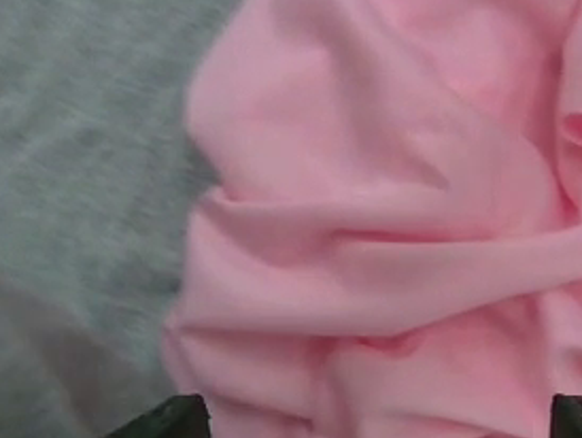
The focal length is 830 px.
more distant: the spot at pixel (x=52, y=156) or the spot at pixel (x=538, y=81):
spot at pixel (x=52, y=156)
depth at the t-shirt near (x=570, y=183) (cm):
27.2
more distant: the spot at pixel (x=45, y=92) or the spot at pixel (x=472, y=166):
spot at pixel (x=45, y=92)
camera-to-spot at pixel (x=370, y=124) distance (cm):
27.8
